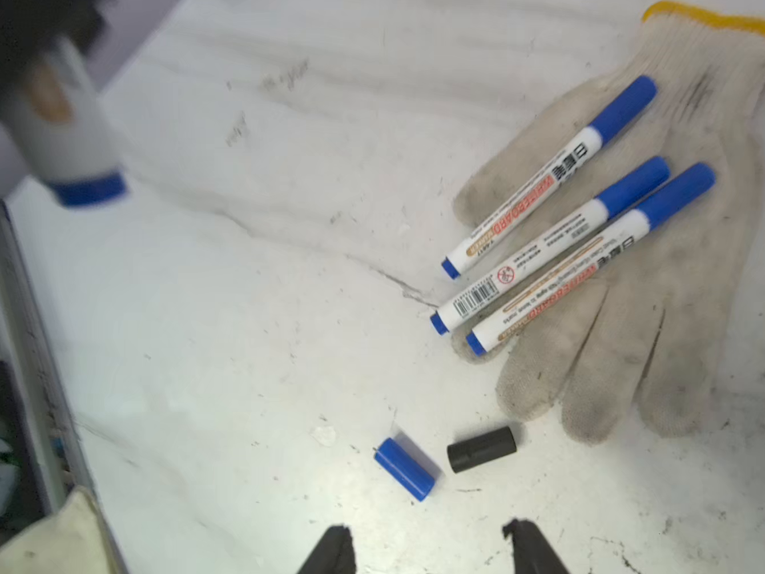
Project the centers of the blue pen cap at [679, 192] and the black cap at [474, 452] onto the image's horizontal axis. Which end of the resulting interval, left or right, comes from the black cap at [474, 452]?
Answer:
left
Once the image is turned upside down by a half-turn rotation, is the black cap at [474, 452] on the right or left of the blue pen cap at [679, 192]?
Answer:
right
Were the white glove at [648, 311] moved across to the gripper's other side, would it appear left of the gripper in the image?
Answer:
yes
